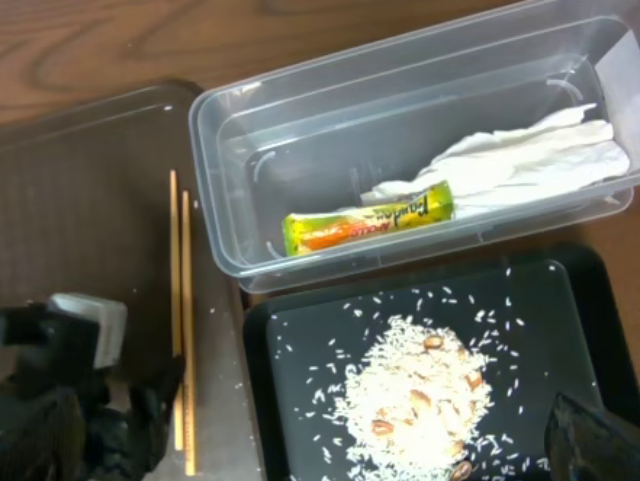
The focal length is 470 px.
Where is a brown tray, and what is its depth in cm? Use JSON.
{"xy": [42, 196], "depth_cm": 44.0}
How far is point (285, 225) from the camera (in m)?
0.378
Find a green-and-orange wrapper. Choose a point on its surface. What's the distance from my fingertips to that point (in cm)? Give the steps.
Where the fingertips would meet: pixel (306, 432), depth ≈ 9.5 cm
Green-and-orange wrapper: pixel (314, 231), depth ≈ 37.1 cm
Ahead = object depth - fingertip depth = 37.1 - 9.5 = 27.6 cm
Right of the fingertips ≈ 0.5 cm
Down from the fingertips ≈ -5.7 cm
Total distance = sqrt(ahead^2 + right^2 + down^2) = sqrt(27.6^2 + 0.5^2 + (-5.7)^2) = 28.2 cm
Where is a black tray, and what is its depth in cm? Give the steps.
Location: (571, 361)
Edge pixels: (260, 436), (631, 369)
Size in pixels = sqrt((631 - 260)^2 + (436 - 369)^2) = 377 px
Physical size ≈ 28.3 cm
Depth = focal length * physical size / size in pixels = 470 * 28.3 / 377 = 35.3 cm
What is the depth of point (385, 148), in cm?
40.1
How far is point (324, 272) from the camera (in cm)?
39.1
